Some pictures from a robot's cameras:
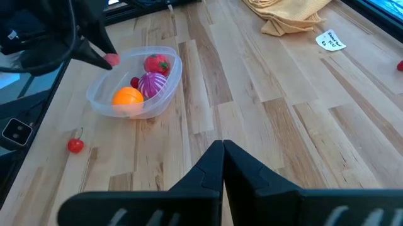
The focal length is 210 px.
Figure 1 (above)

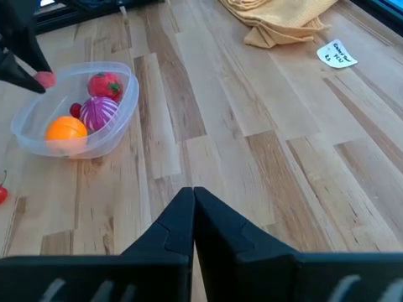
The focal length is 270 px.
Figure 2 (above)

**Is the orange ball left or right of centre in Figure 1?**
left

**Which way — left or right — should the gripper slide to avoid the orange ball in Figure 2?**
right

